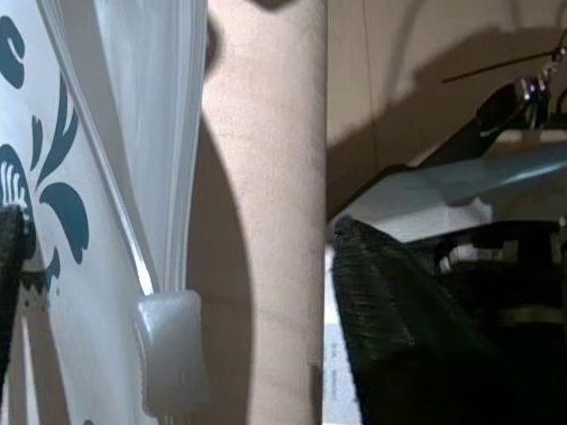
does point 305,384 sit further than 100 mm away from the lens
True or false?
true

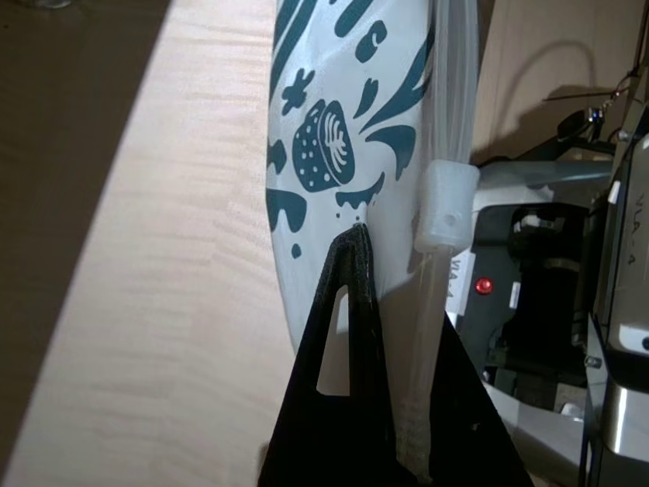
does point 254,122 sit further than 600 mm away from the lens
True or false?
false

